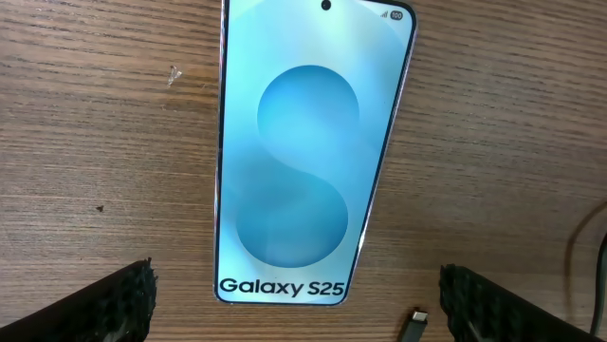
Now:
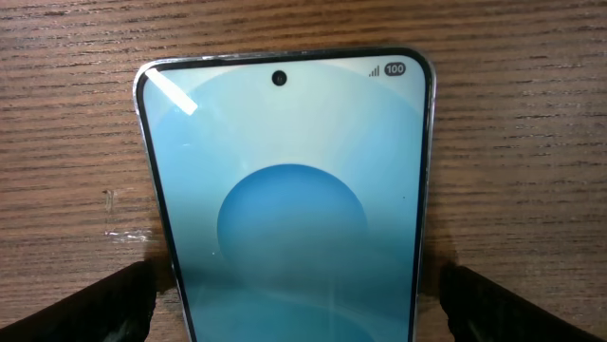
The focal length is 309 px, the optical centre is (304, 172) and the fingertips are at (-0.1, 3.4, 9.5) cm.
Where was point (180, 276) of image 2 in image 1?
[221, 145]
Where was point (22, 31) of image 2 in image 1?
out of view
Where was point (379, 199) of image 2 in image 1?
[369, 99]
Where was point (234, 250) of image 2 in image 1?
[267, 125]
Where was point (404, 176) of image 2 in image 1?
[387, 88]
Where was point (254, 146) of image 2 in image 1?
[298, 49]
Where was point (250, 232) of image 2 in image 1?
[281, 112]
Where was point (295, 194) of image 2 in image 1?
[317, 88]
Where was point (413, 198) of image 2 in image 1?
[389, 105]
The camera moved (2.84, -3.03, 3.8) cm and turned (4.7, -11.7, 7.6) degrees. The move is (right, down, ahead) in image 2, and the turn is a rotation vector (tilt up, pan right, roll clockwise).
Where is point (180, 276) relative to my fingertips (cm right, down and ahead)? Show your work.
Match in image 1: (221, 145)
Lens distortion: small
Without the rotation = (221, 145) rotated by (-4.7, 11.7, -7.6) degrees = (285, 178)
Disparity in x = 285 − 180 = 105 px
Pixels from centre = 285 − 304 = -19 px
Depth = (focal length × move right − pixels from centre × move ahead) / disparity = (309 × 2.84 − (-19) × 3.8) / 105 = (877.56 − (-72.2)) / 105 = 949.76 / 105 = 9.0 cm
Right of the camera = (x − centre x) × depth / focal length = (180 − 304) × 9.0 / 309 = -3.6 cm
Down from the camera = (y − centre y) × depth / focal length = (276 − 172) × 9.0 / 309 = 3.0 cm
From the fingertips = (right, down, depth) − fingertips = (-3.6, 3.0, 9.0) − (-0.1, 3.4, 9.5) = (-3.5, -0.4, -0.5) cm
Is that point where the fingertips would close? maybe
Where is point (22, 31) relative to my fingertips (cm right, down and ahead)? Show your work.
Match in image 1: out of view, so can't triangulate
Depth by eye ≈ 7.6 cm
Right of the camera = (x − centre x) × depth / focal length = (22 − 304) × 7.6 / 309 = -6.9 cm
Down from the camera = (y − centre y) × depth / focal length = (31 − 172) × 7.6 / 309 = -3.5 cm
From the fingertips = (right, down, depth) − fingertips = (-6.9, -3.5, 7.6) − (-0.1, 3.4, 9.5) = (-6.8, -6.9, -1.9) cm
Is that point where the fingertips would close? no
